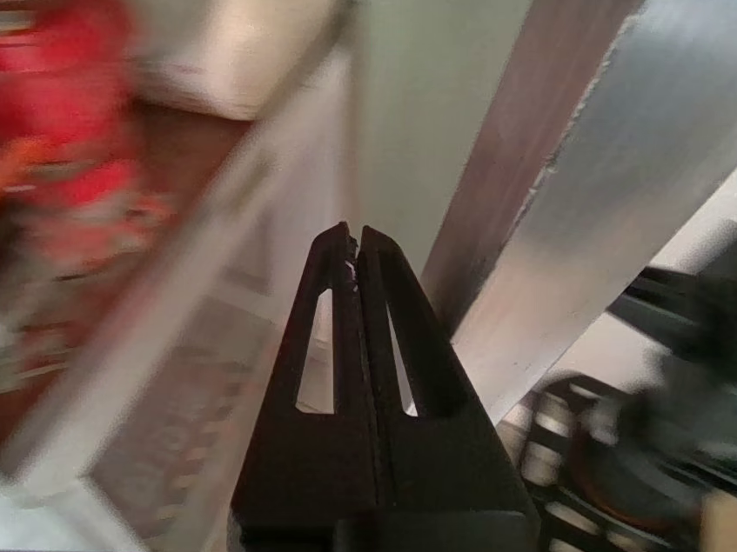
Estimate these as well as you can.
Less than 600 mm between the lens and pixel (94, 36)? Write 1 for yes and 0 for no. 1
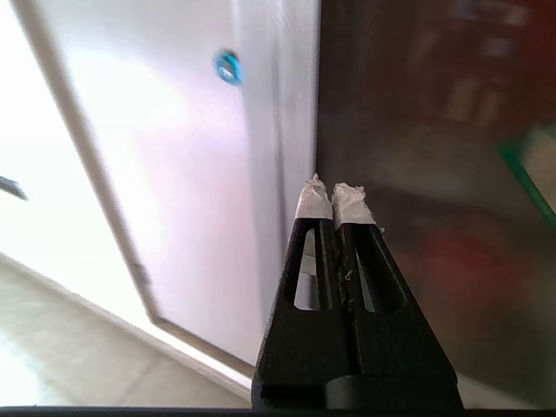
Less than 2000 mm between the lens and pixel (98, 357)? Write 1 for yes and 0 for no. 1
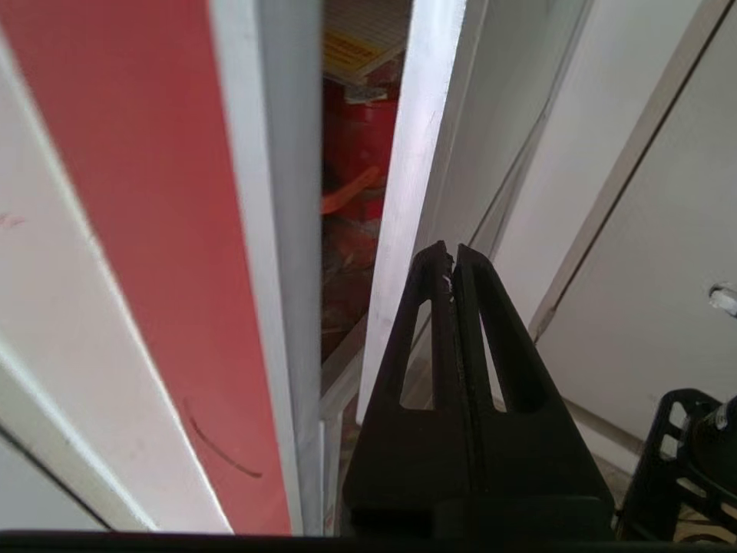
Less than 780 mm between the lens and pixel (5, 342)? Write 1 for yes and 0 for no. 1
